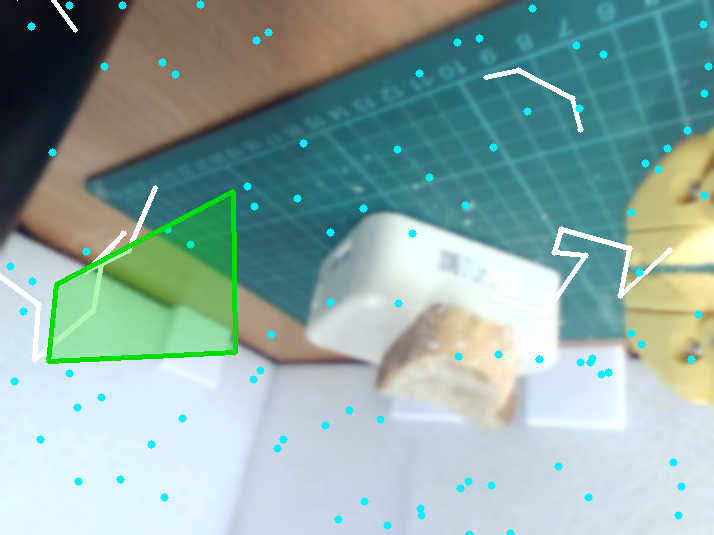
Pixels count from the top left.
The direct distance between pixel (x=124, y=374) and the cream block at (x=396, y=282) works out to 13.3 inches.
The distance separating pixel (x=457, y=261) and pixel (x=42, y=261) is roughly 14.2 inches.
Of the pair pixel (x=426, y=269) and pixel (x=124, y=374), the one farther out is pixel (x=124, y=374).
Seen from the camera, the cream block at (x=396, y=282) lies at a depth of 12.7 inches.
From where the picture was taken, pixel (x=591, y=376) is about 18.9 inches away.
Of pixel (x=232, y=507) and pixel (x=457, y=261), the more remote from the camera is pixel (x=232, y=507).
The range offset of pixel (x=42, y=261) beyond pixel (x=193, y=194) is 4.6 inches.
